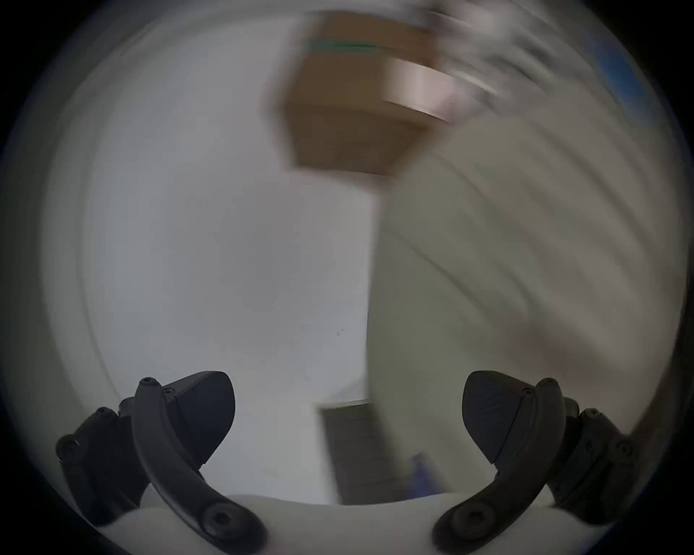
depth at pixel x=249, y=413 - 121.0 cm
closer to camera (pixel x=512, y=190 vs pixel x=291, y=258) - pixel x=512, y=190
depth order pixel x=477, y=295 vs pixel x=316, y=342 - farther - pixel x=316, y=342
